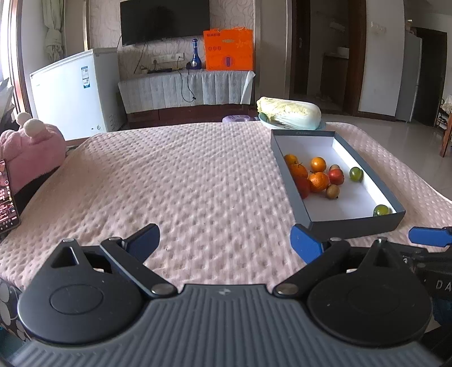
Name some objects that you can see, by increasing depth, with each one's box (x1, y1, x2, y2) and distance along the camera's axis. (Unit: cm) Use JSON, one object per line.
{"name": "green fruit", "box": [373, 204, 391, 217], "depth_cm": 26.2}
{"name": "gray box", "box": [271, 130, 405, 241], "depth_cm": 30.2}
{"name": "brown round fruit", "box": [326, 184, 340, 200], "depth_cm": 31.6}
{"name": "orange fruit", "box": [308, 172, 329, 193], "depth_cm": 32.0}
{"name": "brown round fruit", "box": [294, 177, 310, 199], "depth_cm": 32.1}
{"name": "brown round fruit", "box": [328, 169, 344, 185], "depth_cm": 34.4}
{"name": "orange fruit", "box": [288, 163, 308, 178], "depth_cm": 35.0}
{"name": "green fruit", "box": [349, 167, 363, 182], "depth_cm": 35.5}
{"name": "orange fruit", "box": [310, 157, 326, 173], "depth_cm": 37.6}
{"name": "orange fruit", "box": [284, 154, 299, 165], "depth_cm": 38.3}
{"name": "white chest freezer", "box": [30, 48, 125, 141], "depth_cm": 140.6}
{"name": "orange gift bag", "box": [204, 28, 253, 71], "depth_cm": 153.7}
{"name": "black television", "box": [120, 0, 210, 46], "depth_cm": 157.0}
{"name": "blue vase", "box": [190, 39, 202, 69], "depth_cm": 181.0}

